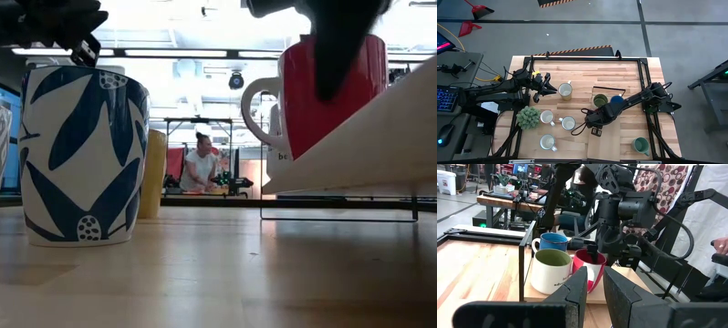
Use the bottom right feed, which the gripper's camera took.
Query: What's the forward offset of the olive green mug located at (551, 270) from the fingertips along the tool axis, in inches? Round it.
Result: Approx. 8in
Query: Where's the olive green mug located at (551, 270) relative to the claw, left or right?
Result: Left
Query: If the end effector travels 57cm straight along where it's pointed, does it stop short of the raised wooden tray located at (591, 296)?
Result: No
